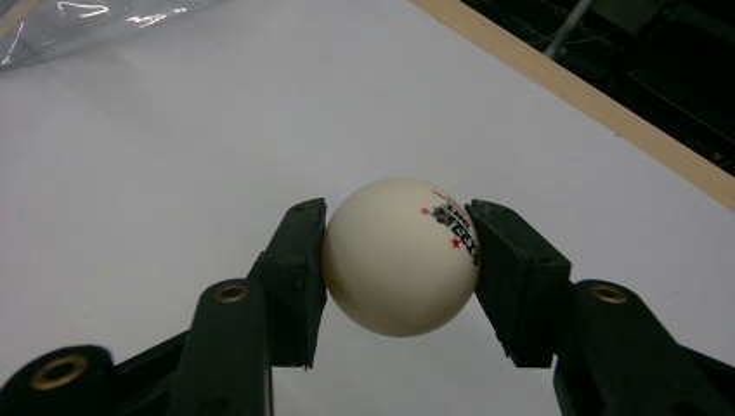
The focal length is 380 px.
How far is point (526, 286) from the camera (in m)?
0.073
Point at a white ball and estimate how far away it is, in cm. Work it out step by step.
Position in the image: (399, 245)
Opposite edges: (400, 179), (400, 335)
Span in the image = 335 - 179 = 156 px
Actual span: about 3.6 cm
Depth = focal length * actual span / span in the image = 380 * 3.6 / 156 = 8.8 cm
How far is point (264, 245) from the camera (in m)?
0.214
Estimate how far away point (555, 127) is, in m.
0.319
